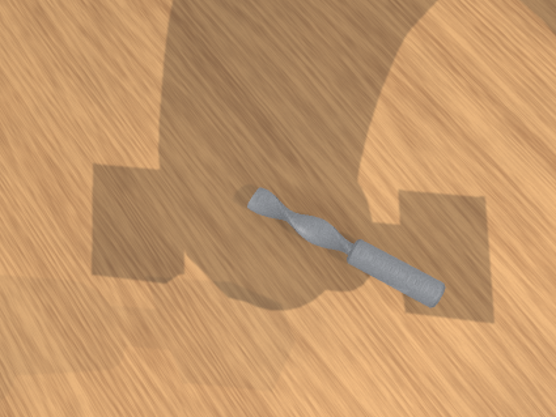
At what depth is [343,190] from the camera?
202 millimetres

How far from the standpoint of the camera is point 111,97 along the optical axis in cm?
23.1

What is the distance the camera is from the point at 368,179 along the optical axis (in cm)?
20.2

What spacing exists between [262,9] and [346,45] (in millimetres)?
45

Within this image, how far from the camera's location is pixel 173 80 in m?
0.227

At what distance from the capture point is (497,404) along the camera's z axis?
0.174 m

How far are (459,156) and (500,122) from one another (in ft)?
0.074

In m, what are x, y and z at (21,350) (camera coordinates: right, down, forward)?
(-0.118, 0.066, 0.209)

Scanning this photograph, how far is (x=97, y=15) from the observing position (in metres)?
0.242

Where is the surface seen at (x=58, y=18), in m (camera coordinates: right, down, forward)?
(-0.114, -0.098, 0.246)

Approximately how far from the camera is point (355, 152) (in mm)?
205

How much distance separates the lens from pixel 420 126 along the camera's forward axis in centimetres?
20.3

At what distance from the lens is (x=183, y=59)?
0.229 meters

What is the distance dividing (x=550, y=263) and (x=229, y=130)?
0.148 m

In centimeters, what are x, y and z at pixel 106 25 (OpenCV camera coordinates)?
(-8.7, -9.2, 24.0)
